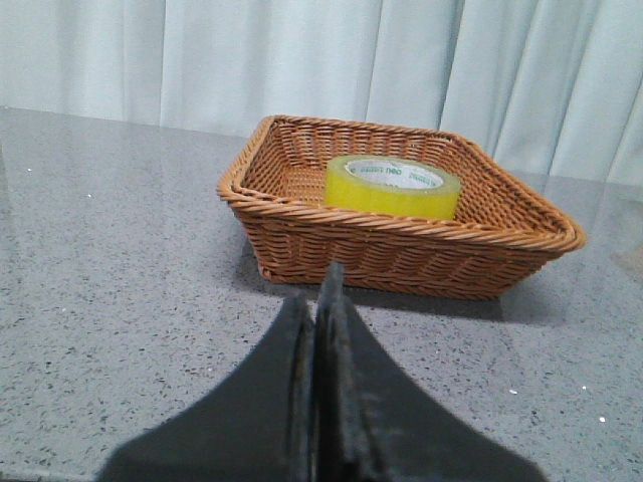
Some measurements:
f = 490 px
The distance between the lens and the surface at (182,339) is 27 cm.
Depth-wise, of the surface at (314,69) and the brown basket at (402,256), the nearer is the brown basket at (402,256).
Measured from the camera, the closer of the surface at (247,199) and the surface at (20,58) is the surface at (247,199).
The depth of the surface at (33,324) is 27 cm.
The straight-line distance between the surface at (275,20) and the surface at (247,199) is 51 cm.
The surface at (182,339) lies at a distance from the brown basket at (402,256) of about 14 cm.
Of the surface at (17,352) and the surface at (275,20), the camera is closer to the surface at (17,352).
